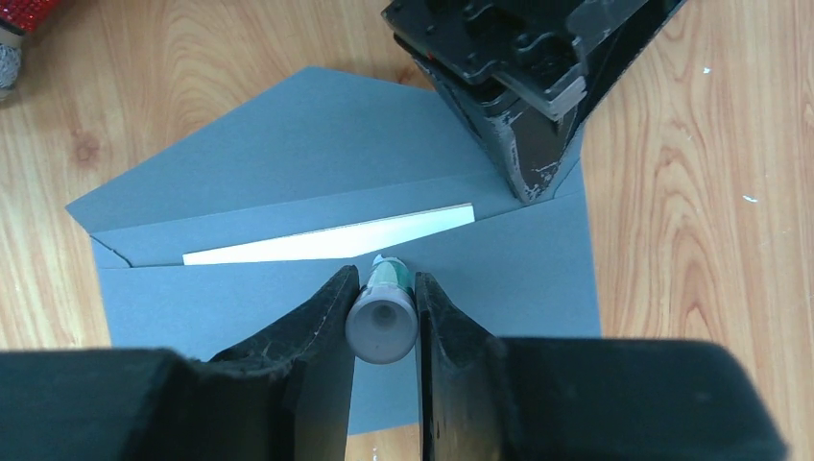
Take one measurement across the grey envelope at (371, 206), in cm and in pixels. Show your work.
True size ≈ 22.3 cm
Endpoints: (81, 224), (584, 194)
Size in pixels = sqrt((584 - 81)^2 + (224 - 194)^2) = 504 px
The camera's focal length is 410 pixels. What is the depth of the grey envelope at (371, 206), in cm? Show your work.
Depth = focal length * true size / size in pixels = 410 * 22.3 / 504 = 18.1 cm
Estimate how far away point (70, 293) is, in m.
0.179
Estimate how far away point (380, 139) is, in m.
0.181
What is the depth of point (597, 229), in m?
0.192
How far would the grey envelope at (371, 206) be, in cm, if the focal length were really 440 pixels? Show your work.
Depth = focal length * true size / size in pixels = 440 * 22.3 / 504 = 19.5 cm
